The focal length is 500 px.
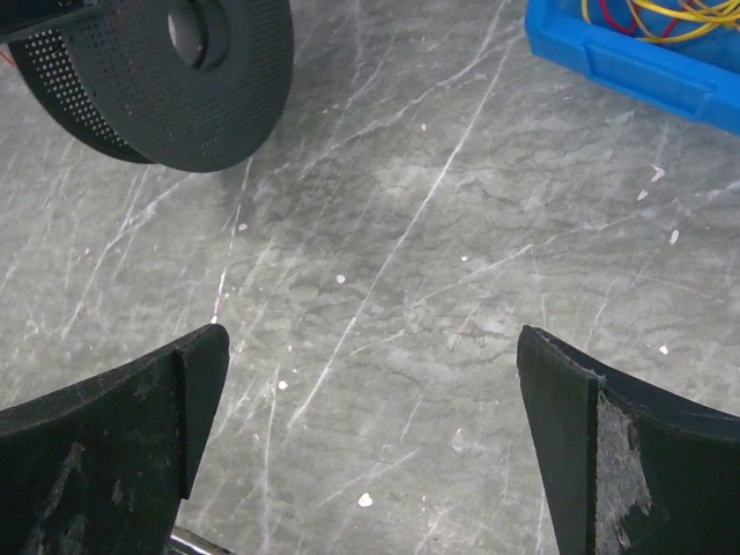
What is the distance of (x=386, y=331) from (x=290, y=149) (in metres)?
0.18

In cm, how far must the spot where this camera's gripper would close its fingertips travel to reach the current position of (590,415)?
7.1

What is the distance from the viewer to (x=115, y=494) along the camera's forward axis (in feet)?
0.30

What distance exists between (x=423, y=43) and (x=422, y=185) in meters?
0.12

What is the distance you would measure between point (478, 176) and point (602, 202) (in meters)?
0.09

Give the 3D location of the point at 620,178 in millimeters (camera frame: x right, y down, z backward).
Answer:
(158, -62, -308)

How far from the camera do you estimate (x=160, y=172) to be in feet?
1.64

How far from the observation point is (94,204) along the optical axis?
540 mm

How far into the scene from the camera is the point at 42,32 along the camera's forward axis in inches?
10.24

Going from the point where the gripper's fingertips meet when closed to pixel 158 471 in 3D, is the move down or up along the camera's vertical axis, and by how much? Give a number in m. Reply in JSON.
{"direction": "down", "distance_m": 0.023}

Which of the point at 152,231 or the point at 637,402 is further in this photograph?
the point at 152,231

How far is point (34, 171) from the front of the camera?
0.60 meters

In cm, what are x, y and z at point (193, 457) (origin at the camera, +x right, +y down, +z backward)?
(-4.3, 4.4, -12.5)

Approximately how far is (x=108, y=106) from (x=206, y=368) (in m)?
0.24

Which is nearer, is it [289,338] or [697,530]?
[697,530]

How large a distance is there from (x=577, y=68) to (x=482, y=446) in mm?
245

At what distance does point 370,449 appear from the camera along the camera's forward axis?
354mm

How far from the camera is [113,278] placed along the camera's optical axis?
50.5 cm

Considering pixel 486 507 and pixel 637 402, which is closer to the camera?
pixel 637 402

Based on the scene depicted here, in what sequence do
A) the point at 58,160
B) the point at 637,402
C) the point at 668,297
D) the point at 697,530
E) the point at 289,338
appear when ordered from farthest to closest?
the point at 58,160 > the point at 289,338 > the point at 668,297 > the point at 637,402 > the point at 697,530

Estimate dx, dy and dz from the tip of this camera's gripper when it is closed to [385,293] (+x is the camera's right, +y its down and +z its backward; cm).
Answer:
(1.1, -0.7, -21.9)

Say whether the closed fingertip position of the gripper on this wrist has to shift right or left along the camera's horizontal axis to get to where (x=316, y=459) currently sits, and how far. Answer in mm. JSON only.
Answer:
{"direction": "left", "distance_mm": 40}

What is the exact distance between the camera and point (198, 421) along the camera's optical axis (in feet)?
0.42

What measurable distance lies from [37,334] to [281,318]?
318mm

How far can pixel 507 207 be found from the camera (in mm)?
338

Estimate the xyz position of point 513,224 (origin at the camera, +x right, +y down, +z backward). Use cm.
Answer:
(9.7, -3.5, -33.4)

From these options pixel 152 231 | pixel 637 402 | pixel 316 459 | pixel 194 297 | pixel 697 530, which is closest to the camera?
pixel 697 530
